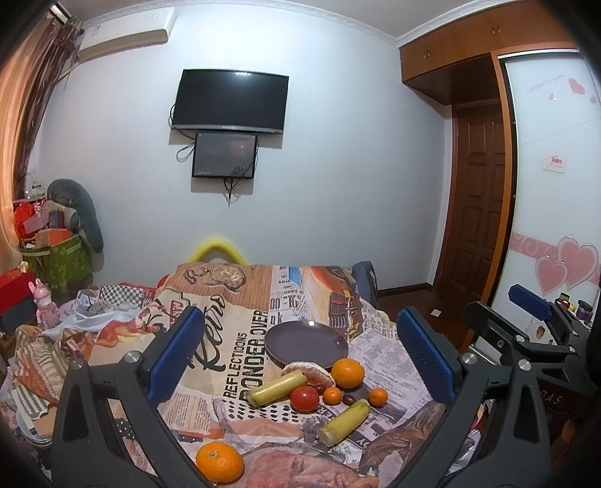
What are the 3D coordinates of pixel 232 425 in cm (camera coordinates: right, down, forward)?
(-10.5, 28.1, 25.9)

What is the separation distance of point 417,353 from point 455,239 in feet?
7.685

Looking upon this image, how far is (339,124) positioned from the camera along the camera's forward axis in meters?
1.531

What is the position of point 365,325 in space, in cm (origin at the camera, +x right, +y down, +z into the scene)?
(18.1, 23.4, 60.3)

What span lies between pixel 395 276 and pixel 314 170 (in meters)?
1.260

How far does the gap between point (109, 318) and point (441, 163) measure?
2701mm

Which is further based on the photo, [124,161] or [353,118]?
[353,118]

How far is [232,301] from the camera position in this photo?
646 millimetres

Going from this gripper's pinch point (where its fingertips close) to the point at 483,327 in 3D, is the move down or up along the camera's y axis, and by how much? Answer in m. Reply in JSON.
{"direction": "down", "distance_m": 0.019}

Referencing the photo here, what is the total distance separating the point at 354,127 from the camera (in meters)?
1.573

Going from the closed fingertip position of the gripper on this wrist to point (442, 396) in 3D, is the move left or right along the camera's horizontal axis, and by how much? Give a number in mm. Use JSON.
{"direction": "right", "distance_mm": 53}

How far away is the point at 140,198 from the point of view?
4.031 ft

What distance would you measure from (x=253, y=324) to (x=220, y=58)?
1658 millimetres

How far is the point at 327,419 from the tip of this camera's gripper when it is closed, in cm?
30.9

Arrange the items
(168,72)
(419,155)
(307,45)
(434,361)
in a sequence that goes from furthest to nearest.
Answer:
(419,155)
(307,45)
(168,72)
(434,361)

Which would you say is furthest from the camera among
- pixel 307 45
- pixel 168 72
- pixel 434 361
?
pixel 307 45

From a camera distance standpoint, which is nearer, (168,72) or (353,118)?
(168,72)

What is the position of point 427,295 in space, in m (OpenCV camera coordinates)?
(1.313, 0.556, 2.098)

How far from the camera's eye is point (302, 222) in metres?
1.630

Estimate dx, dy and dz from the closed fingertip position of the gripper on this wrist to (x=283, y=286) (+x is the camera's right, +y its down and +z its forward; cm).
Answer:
(-6.1, 11.6, 65.0)

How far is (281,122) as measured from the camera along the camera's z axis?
4.452 feet

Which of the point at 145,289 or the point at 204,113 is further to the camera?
the point at 204,113

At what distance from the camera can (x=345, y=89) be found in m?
1.474

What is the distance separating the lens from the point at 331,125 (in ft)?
4.981

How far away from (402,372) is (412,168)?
1872 mm

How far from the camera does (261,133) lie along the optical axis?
4.533 feet

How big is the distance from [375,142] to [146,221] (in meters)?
1.787
